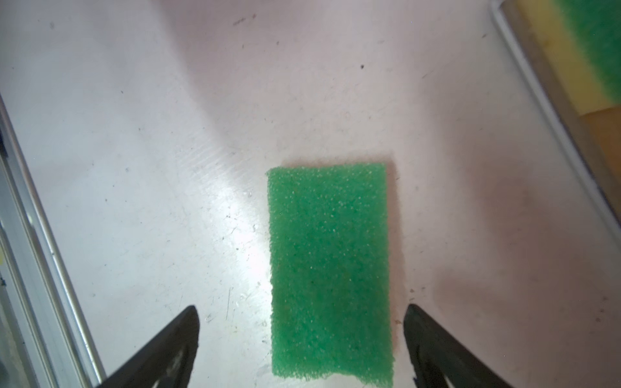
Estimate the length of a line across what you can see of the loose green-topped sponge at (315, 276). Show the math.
True size: about 7.6 cm
Edge pixels: (270, 277), (388, 275)
Apparent size = sqrt((388 - 270)^2 + (277 - 275)^2) = 118 px
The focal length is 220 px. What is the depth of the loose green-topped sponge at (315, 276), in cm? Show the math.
Depth = focal length * true size / apparent size = 220 * 7.6 / 118 = 14.2 cm
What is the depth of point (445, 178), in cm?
13.3
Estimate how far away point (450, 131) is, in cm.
13.3
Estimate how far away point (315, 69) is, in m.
0.147
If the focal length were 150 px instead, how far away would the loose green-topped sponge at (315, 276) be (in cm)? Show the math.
Depth = focal length * true size / apparent size = 150 * 7.6 / 118 = 9.7 cm
